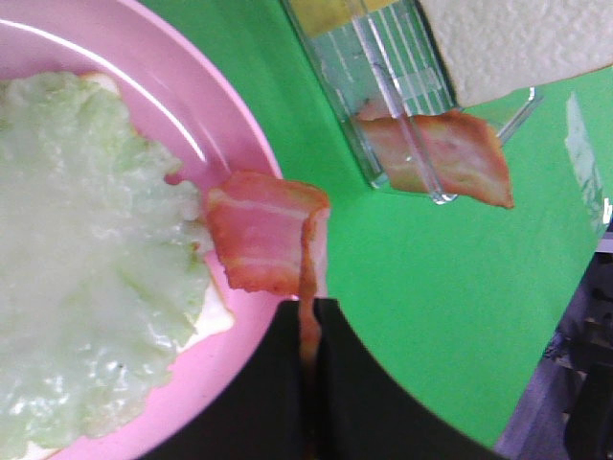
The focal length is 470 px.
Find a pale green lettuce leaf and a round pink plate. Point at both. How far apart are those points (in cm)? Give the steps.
Pale green lettuce leaf: at (86, 267), depth ≈ 15.1 cm
Round pink plate: at (220, 126), depth ≈ 18.9 cm
Offset across the image ≈ 6.3 cm
Depth offset = 18.9 - 15.1 = 3.8 cm
Total distance = √(offset across the image² + depth offset²) = √(6.3² + 3.8²) = 7.4 cm
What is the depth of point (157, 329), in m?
0.167
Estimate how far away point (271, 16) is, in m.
0.231
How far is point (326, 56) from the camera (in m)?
0.238
